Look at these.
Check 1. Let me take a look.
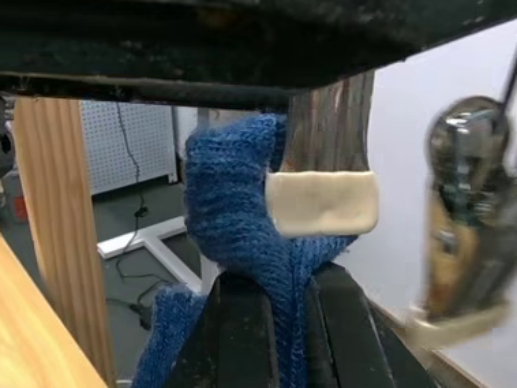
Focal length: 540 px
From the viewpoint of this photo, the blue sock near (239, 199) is 8.9 cm away.
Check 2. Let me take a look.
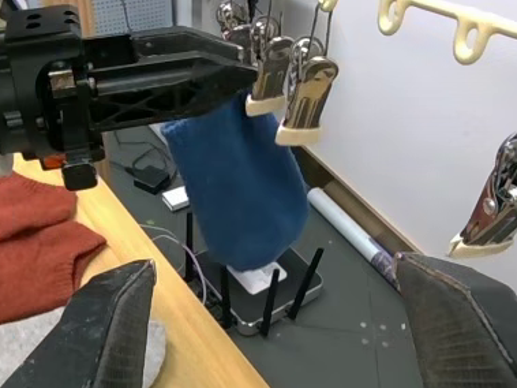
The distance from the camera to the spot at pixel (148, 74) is 21.7 cm.
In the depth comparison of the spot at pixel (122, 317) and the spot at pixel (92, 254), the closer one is the spot at pixel (122, 317).
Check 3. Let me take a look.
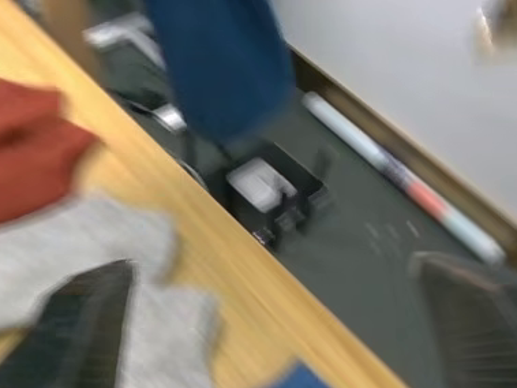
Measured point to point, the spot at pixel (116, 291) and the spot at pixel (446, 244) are 120.5 cm apart.
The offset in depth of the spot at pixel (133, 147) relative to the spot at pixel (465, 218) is -77.4 cm.
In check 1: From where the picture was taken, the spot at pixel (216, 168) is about 9.0 cm away.
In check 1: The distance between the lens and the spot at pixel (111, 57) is 6.8 cm.
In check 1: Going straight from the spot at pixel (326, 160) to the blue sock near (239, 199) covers 1.9 cm.
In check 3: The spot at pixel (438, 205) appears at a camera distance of 122.5 cm.
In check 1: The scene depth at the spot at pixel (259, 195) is 9.0 cm.
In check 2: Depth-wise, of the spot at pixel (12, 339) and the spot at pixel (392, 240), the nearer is the spot at pixel (12, 339).
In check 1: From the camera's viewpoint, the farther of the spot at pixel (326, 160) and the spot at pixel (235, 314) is the spot at pixel (326, 160).
